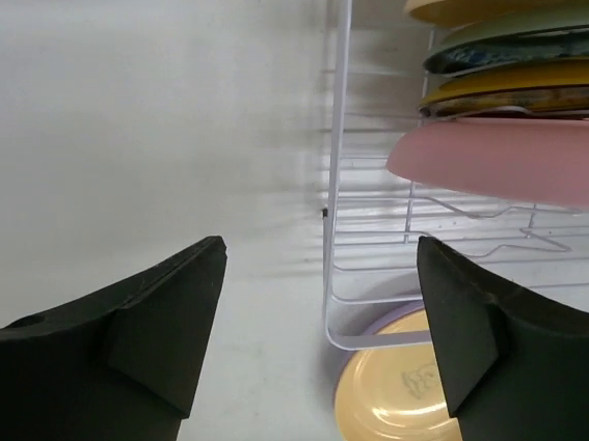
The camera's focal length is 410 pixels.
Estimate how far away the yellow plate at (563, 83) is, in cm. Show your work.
Actual size ≈ 2.4 cm
Edge pixels: (540, 63), (543, 110)
Size in pixels = sqrt((543 - 540)^2 + (110 - 63)^2) = 47 px
Distance = focal length * actual size / size in pixels = 410 * 2.4 / 47 = 20.9 cm
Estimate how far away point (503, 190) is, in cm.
17.8
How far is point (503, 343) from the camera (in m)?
0.076
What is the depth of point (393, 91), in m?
0.301
